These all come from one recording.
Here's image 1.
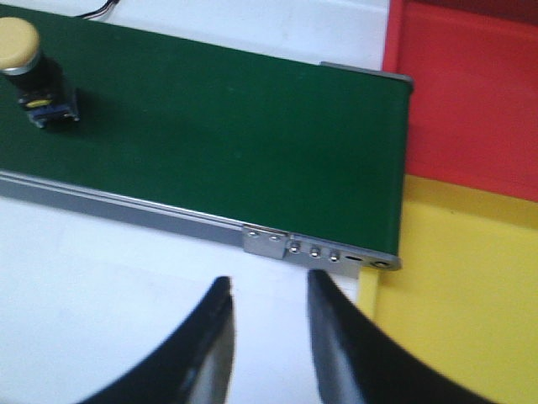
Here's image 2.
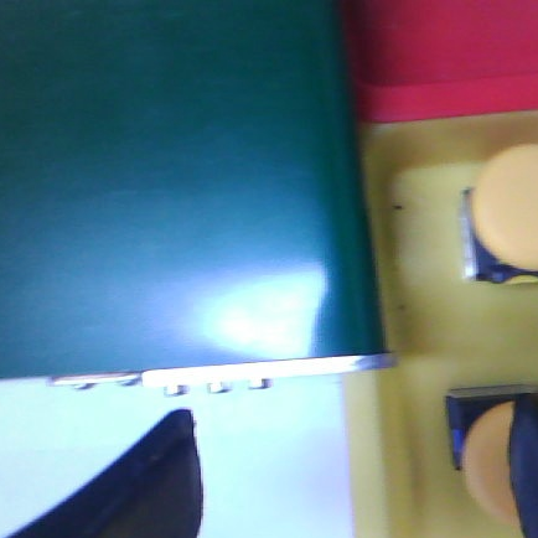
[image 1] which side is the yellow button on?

Left

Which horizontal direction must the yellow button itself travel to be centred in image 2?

Left

